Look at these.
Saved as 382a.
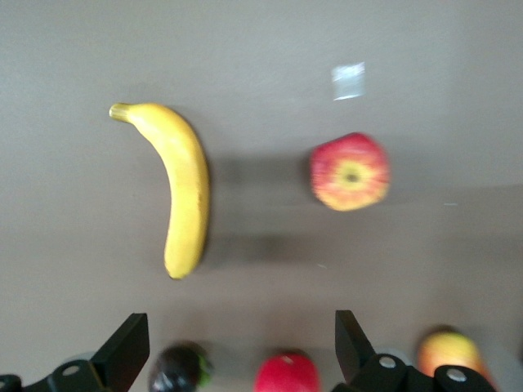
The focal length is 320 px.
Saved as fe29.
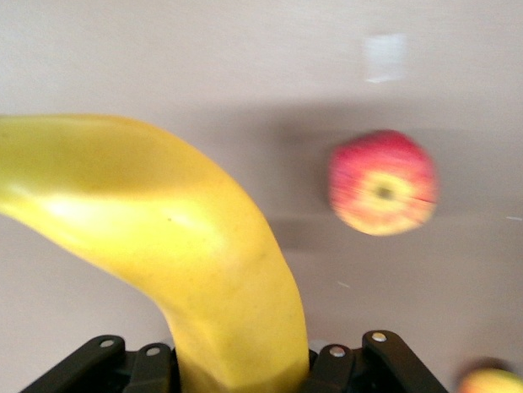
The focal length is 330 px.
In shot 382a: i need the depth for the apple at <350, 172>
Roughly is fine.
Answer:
Along the camera's viewing axis, the apple at <350, 172> is 26 centimetres out.
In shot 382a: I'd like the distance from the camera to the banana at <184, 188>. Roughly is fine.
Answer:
The depth at the banana at <184, 188> is 31 centimetres.
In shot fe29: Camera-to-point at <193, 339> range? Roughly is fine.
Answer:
The distance between the lens and the point at <193, 339> is 10 centimetres.
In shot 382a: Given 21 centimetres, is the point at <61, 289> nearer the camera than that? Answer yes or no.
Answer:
No.
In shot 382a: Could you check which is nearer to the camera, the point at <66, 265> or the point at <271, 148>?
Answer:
In the depth comparison of the point at <66, 265> and the point at <271, 148>, the closer one is the point at <271, 148>.
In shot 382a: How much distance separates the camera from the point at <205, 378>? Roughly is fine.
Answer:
Seen from the camera, the point at <205, 378> lies at a depth of 38 centimetres.
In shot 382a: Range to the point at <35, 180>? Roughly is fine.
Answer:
Along the camera's viewing axis, the point at <35, 180> is 35 centimetres out.
